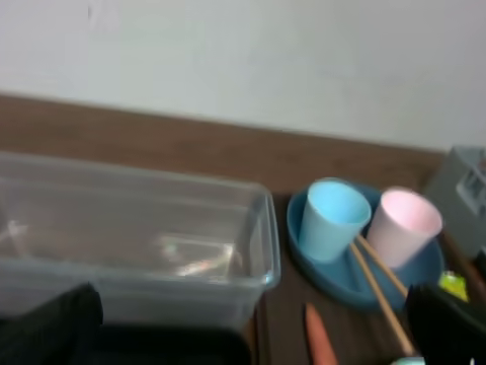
Input: Relative to the fingertips, is the pink cup or the small yellow-green printed snack wrapper located at [456, 279] nearer?
Output: the pink cup
